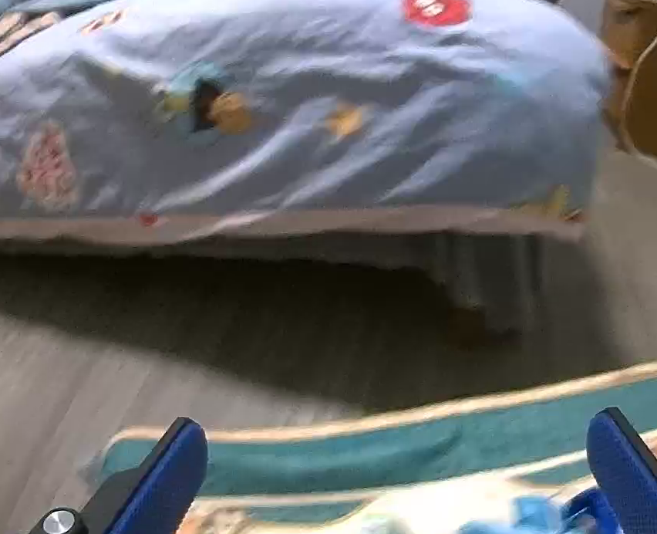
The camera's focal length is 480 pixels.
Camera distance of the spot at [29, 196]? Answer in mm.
721 mm

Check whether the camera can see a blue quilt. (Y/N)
Y

